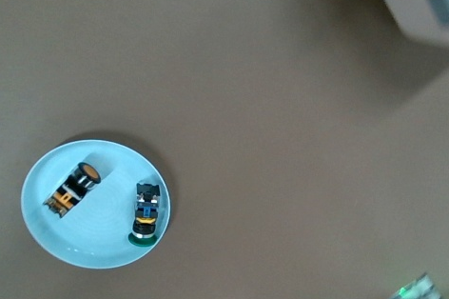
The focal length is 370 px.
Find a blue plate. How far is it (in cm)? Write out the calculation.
Position in the image: (88, 238)
Edge pixels: (21, 204), (169, 204)
Span in pixels = 169 - 21 = 148 px
Actual span ≈ 18.5 cm
Depth = focal length × actual span / span in pixels = 370 × 18.5 / 148 = 46.2 cm
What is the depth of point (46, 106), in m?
0.43
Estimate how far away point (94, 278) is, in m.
0.54
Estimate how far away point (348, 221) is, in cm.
56.0
